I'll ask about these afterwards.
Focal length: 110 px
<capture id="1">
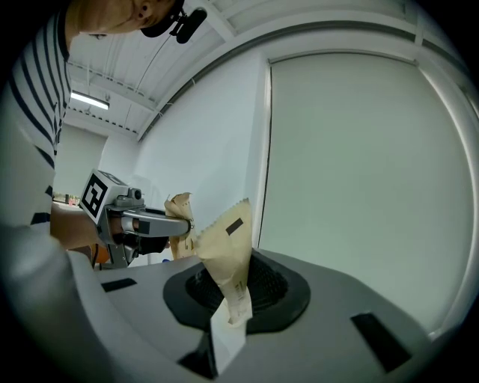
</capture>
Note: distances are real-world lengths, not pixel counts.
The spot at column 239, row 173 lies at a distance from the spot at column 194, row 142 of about 0.47m.
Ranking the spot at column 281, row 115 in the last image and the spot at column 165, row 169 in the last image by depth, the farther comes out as the spot at column 165, row 169 in the last image.
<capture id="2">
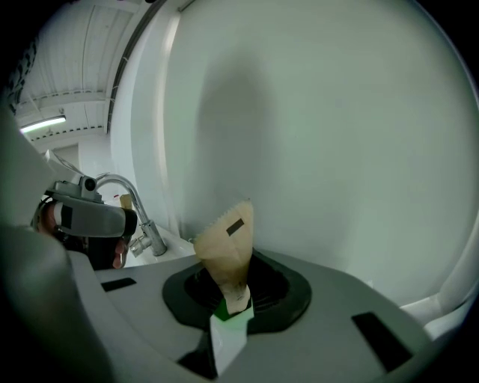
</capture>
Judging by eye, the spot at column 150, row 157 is 0.45m from the camera.
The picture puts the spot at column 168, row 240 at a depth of 0.31m.
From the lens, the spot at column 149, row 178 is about 0.46m away.
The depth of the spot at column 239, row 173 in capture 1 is 0.44m.
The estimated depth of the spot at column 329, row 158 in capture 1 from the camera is 0.41m.
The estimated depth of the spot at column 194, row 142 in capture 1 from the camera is 0.69m.
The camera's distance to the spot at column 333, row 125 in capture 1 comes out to 0.40m.
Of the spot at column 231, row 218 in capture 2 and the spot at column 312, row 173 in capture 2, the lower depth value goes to the spot at column 231, row 218 in capture 2.
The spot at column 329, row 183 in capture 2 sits 0.21m from the camera.
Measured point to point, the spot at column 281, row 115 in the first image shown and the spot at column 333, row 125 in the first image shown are 0.29m apart.
